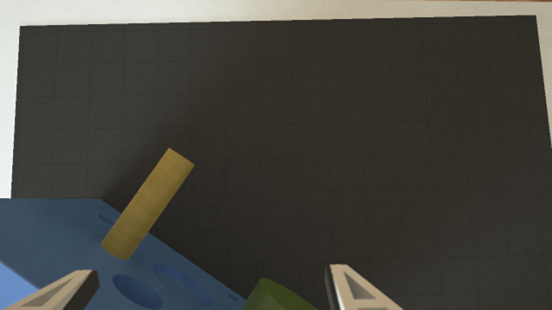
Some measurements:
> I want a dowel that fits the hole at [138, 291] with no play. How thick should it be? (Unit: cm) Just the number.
2.6
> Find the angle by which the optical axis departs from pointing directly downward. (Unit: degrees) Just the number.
7
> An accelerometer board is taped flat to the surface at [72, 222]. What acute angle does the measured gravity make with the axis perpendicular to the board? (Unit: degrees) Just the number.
90
